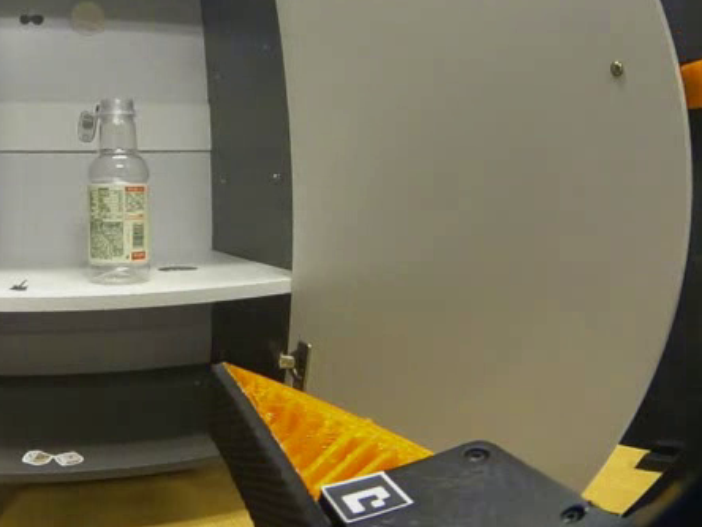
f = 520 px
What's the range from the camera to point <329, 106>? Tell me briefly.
Somewhere near 0.438 meters.
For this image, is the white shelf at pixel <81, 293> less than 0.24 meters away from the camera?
No.
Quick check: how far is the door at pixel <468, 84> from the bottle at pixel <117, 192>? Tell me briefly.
Estimated: 0.333 meters.
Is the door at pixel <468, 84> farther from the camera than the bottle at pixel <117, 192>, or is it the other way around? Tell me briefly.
the bottle
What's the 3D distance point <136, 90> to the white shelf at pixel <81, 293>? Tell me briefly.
Approximately 0.399 meters.
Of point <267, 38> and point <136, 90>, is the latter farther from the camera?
Yes.
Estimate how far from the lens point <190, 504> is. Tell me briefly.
Depth: 0.560 meters.
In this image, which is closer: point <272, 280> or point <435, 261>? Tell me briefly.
That's point <435, 261>.
